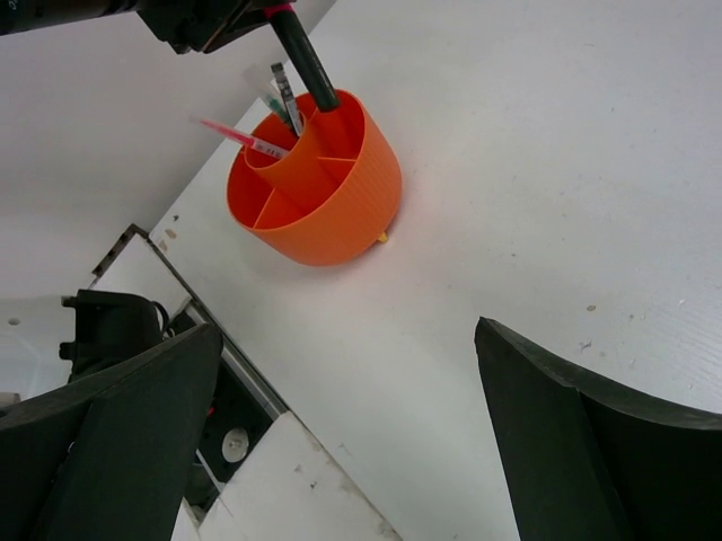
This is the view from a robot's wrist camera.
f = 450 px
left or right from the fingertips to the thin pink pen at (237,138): left
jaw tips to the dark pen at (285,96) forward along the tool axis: 250 millimeters
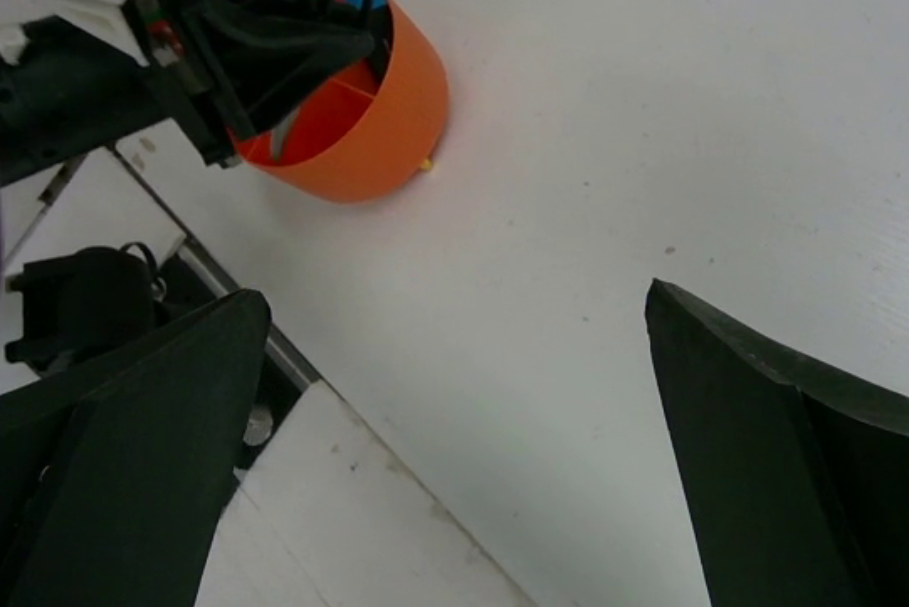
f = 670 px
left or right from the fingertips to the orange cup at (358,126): left
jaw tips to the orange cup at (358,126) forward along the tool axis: 221 millimeters
